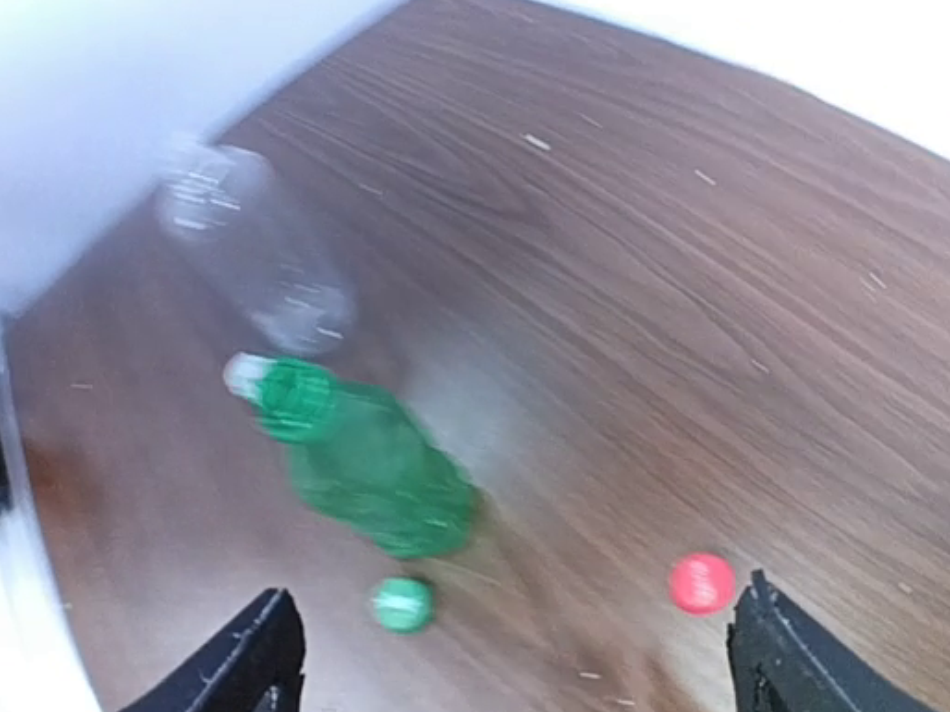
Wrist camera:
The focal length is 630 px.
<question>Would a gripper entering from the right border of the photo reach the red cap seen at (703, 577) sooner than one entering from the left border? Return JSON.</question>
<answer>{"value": "yes"}</answer>
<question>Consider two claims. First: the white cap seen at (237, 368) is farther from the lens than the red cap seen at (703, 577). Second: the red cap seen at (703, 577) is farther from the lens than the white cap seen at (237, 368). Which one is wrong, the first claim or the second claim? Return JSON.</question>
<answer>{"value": "the second claim"}</answer>
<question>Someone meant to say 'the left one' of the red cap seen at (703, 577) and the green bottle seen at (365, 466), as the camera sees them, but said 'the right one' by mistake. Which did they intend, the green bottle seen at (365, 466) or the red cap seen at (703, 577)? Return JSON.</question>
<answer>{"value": "the green bottle"}</answer>
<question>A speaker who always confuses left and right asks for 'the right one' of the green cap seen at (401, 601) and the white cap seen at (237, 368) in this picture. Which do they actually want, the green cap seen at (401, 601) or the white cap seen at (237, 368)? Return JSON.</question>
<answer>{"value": "the white cap"}</answer>
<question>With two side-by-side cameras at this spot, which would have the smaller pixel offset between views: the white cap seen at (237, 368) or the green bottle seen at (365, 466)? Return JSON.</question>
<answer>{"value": "the white cap"}</answer>
